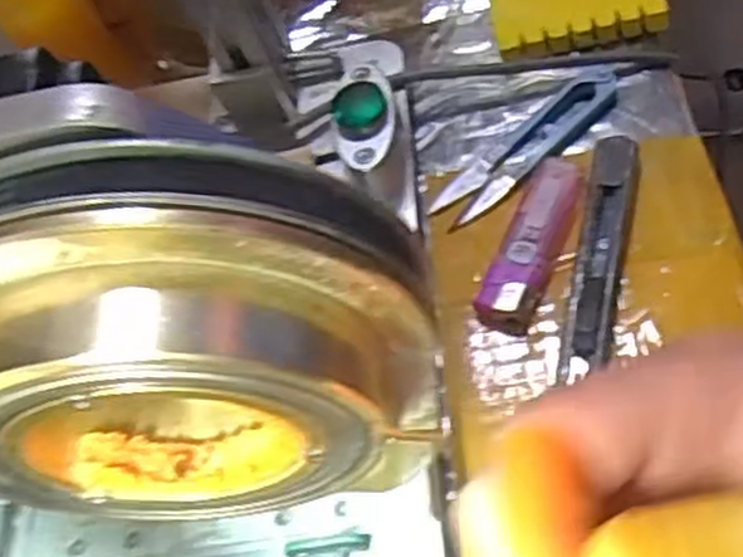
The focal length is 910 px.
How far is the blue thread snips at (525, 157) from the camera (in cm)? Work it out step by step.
Opposite edges: (435, 216), (614, 75)
Actual size ≈ 10.3 cm
Size in the image = √((614 - 435)² + (216 - 75)²) = 228 px
Depth = focal length · actual size / size in the image = 910 · 10.3 / 228 = 41.1 cm
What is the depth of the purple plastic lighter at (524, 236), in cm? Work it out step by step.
Opposite edges: (571, 160), (493, 330)
Actual size ≈ 7.8 cm
Size in the image = √((571 - 493)² + (330 - 160)²) = 187 px
Depth = focal length · actual size / size in the image = 910 · 7.8 / 187 = 38.0 cm
